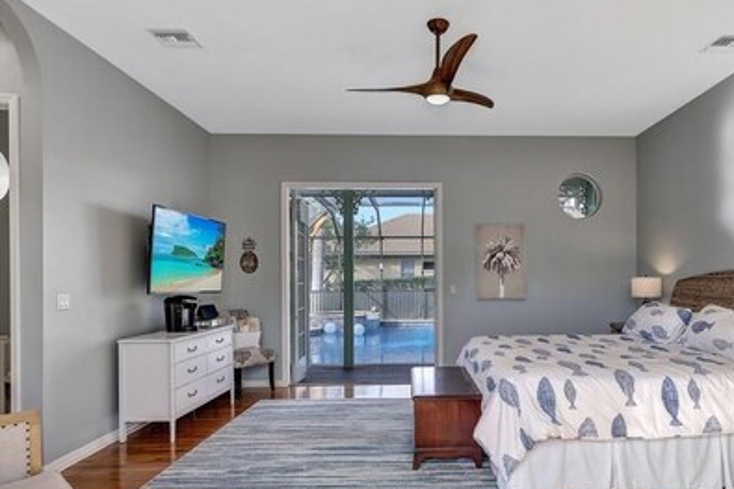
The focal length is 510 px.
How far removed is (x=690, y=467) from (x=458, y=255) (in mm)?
3716

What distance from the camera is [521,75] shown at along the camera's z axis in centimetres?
425

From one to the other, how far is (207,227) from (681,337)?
4550 millimetres

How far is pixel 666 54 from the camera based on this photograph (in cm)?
374

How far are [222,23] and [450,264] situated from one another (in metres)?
3.60

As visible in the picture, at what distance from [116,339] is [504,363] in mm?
3111

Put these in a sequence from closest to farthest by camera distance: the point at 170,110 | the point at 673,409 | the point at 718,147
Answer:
the point at 673,409 < the point at 718,147 < the point at 170,110

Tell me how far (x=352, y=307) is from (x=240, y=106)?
10.5ft

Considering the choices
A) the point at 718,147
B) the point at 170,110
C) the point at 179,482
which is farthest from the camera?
the point at 170,110

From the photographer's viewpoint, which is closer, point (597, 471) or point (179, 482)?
point (597, 471)

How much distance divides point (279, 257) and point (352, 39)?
3223mm

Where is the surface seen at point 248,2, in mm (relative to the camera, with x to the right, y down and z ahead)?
(-685, -1455, 3368)

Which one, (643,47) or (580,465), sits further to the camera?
(643,47)

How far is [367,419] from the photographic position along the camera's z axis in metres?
4.46

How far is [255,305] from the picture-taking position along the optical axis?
6.39m

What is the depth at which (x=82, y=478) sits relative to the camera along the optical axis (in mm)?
3507

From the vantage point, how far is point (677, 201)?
4989 millimetres

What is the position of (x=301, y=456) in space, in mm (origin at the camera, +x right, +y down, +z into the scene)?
(-439, 1520, 3638)

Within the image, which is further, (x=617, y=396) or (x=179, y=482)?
(x=179, y=482)

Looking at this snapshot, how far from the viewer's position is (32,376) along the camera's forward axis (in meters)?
3.57

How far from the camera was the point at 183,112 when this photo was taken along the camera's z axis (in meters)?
5.75

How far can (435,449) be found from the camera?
324 centimetres

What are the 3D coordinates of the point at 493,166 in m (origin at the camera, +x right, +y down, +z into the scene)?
(1.58, -0.94, 6.16)
